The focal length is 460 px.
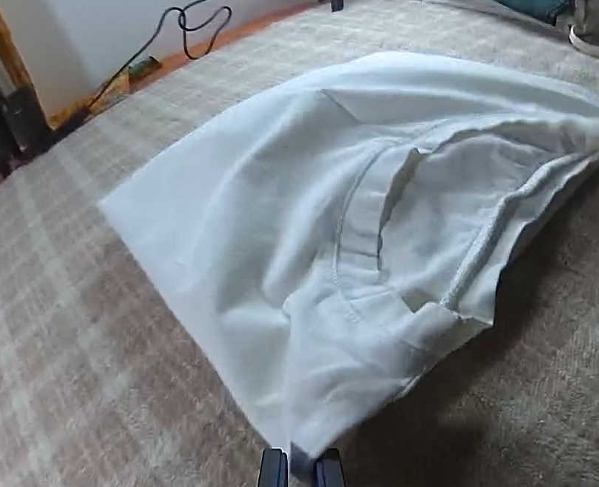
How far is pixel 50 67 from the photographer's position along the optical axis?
43.2 centimetres

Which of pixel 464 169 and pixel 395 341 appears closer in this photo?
pixel 395 341

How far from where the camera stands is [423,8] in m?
0.446

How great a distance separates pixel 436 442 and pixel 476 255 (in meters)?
0.063

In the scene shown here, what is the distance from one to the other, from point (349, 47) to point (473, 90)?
0.194 metres

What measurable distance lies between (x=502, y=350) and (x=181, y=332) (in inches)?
4.55

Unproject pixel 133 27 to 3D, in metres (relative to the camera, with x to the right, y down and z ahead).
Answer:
(-0.187, -0.261, 0.471)

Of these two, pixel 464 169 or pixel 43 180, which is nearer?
pixel 464 169

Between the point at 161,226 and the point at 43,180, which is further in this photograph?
the point at 43,180

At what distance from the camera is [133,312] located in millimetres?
184

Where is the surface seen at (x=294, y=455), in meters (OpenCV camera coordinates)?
(-0.001, 0.057, 0.116)

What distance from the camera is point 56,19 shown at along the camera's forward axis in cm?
41.2

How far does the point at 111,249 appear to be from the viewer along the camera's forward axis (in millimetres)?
225

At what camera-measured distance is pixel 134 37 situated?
47.8cm

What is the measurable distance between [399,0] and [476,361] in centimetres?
49.3

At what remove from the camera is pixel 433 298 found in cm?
14.1

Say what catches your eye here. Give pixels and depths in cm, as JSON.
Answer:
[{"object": "beige checked blanket", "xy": [11, 372], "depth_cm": 17.8}, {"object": "small white garment", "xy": [308, 208], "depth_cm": 17.6}]

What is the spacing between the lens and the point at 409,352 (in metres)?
0.125
